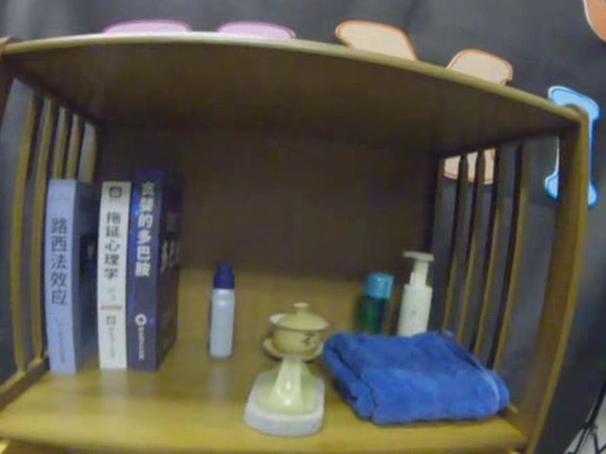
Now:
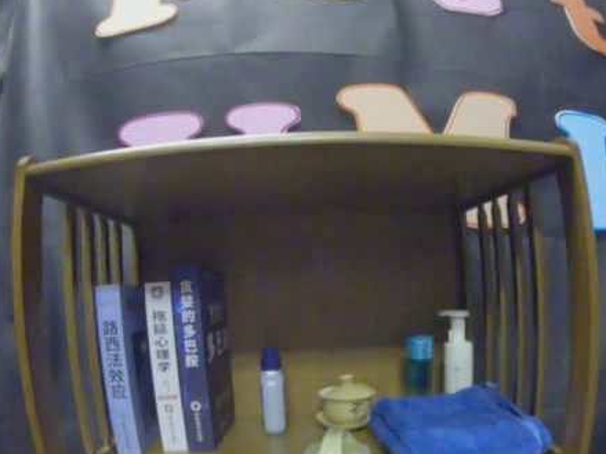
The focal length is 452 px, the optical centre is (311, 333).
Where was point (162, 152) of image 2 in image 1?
[149, 40]
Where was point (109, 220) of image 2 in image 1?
[75, 115]
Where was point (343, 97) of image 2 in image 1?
[342, 29]
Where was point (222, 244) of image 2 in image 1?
[188, 157]
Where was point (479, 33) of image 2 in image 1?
[492, 0]
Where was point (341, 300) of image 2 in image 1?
[302, 229]
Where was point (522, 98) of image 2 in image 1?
[520, 66]
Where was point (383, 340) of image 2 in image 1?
[341, 273]
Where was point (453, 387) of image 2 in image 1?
[407, 330]
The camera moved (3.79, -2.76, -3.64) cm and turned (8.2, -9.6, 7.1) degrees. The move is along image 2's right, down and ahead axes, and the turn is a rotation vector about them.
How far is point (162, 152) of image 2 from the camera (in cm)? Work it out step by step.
Match in image 1: (149, 40)
Lens distortion: too large to triangulate
Depth ≈ 38.1 cm
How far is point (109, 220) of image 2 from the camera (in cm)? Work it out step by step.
Match in image 1: (75, 115)
Lens distortion: too large to triangulate
Depth ≈ 60.6 cm
